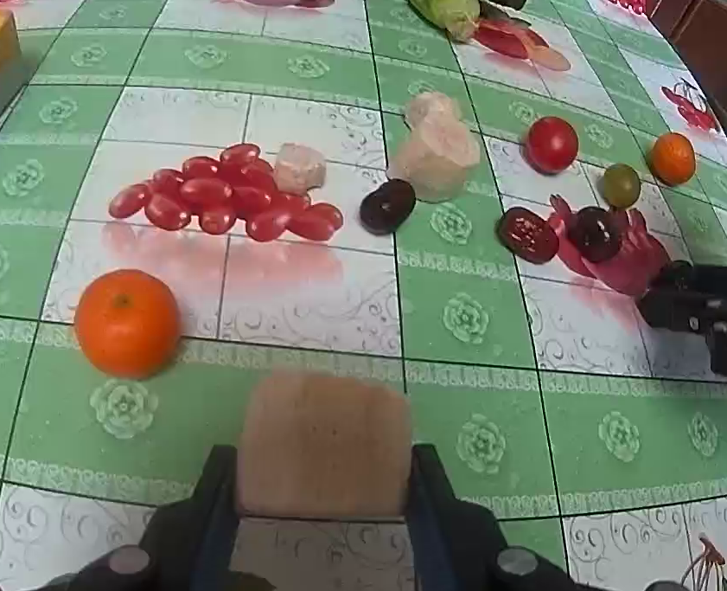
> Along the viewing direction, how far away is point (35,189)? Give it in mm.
Approximately 193 millimeters.
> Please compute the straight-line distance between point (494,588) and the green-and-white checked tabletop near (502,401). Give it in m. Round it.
Approximately 0.13 meters.
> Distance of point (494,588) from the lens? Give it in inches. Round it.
Approximately 3 inches.
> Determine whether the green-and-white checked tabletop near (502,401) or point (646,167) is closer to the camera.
The green-and-white checked tabletop near (502,401).
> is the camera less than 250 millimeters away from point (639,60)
No.
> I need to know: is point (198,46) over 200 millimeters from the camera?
Yes.
